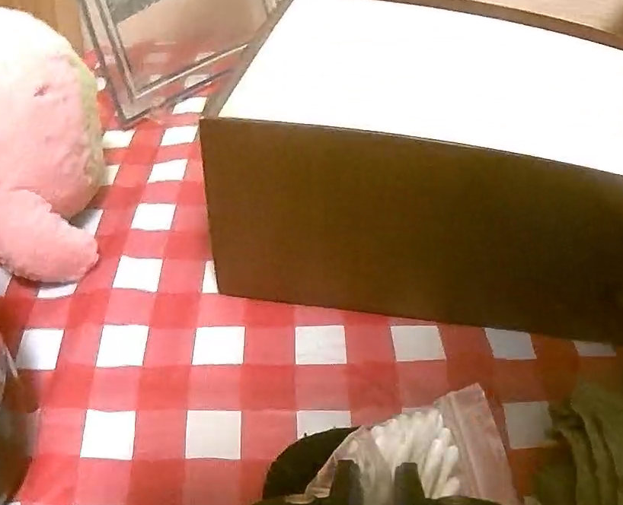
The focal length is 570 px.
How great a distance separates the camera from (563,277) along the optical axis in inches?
11.05

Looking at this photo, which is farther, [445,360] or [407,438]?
[445,360]

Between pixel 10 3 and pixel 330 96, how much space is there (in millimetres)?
313

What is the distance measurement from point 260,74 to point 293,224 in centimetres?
12.4

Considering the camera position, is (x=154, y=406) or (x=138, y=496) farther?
(x=154, y=406)

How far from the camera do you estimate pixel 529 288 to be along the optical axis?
0.291 metres

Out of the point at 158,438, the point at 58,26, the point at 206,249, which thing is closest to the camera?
the point at 158,438

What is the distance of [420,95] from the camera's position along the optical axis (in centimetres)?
48.1

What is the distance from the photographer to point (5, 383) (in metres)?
0.228

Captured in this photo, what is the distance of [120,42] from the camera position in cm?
44.0

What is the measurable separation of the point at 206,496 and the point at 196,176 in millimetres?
245

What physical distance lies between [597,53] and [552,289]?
0.840 feet

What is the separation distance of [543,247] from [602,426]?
9.4 centimetres

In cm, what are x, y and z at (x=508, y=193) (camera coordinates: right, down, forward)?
(9.0, -2.9, 25.2)

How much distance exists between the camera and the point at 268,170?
0.267m

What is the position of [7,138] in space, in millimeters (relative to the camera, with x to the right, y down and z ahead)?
(-168, -68, 279)

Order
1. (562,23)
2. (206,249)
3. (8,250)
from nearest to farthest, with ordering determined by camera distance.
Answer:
(8,250) → (206,249) → (562,23)

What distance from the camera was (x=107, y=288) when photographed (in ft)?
1.094

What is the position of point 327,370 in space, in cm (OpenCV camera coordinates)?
(0.8, 6.2, 29.6)

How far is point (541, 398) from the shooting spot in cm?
28.3

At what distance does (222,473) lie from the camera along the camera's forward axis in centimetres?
25.1

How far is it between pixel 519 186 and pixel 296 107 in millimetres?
283

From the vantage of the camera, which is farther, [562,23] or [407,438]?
[562,23]
